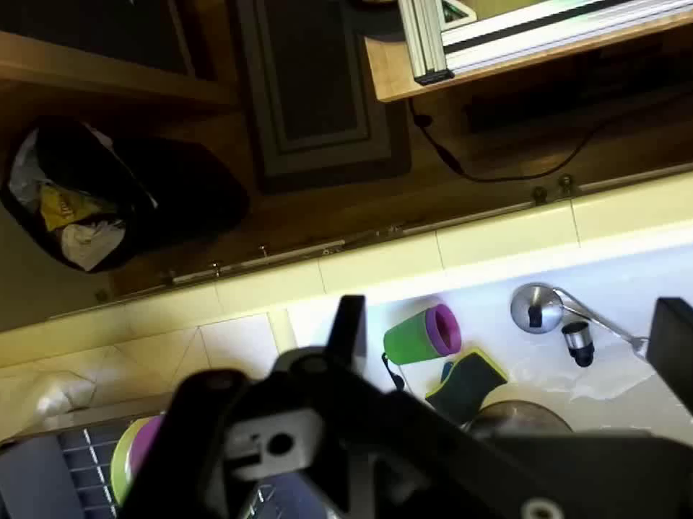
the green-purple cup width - 6.7 cm
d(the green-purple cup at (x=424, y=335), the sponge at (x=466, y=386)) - 12.4 cm
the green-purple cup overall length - 11.9 cm
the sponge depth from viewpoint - 81.0 cm
